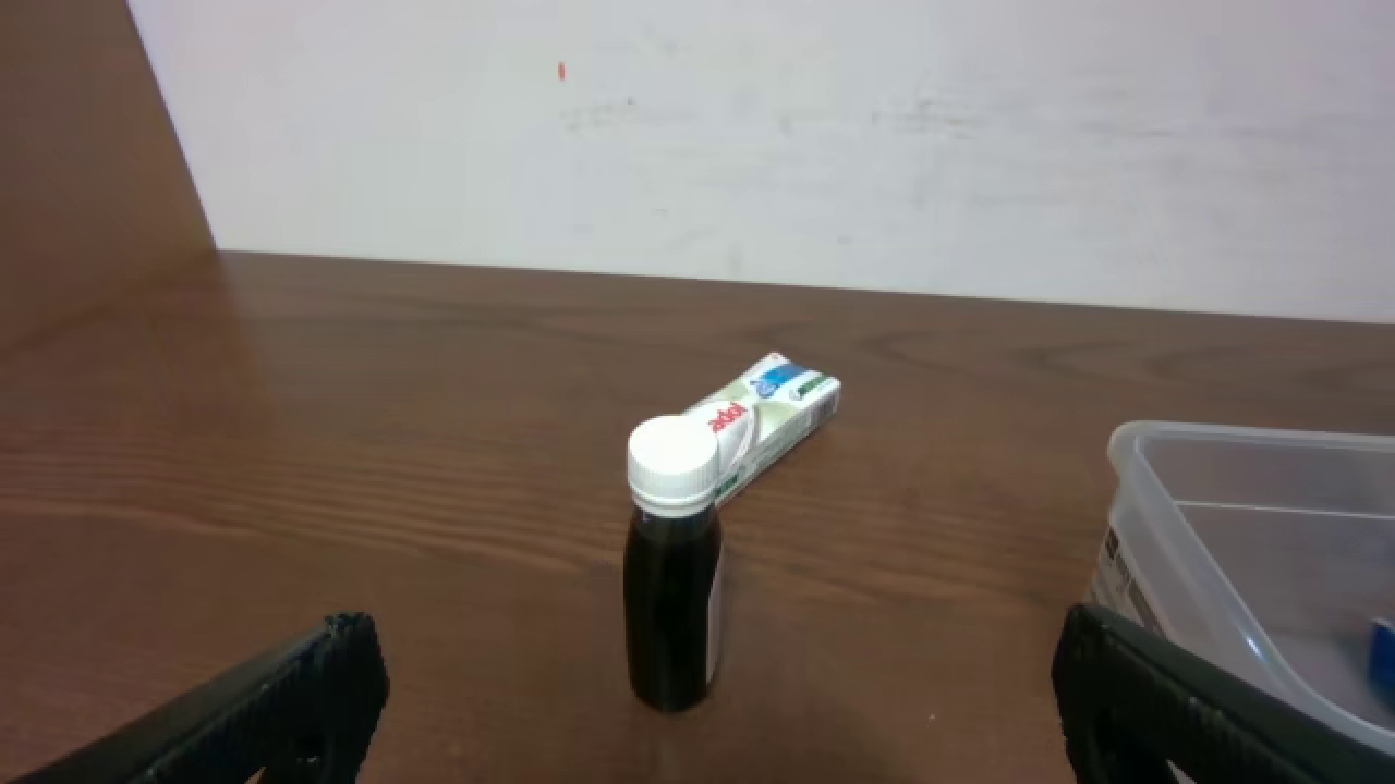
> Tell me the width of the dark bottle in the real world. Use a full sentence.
In reality, the dark bottle is 3.3 cm wide.
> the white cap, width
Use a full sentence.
Measured across, the white cap comes to 2.9 cm.
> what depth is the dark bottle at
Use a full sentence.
The camera sees the dark bottle at a depth of 23.4 cm.
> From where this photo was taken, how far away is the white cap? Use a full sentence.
The range from the camera to the white cap is 22.6 cm.
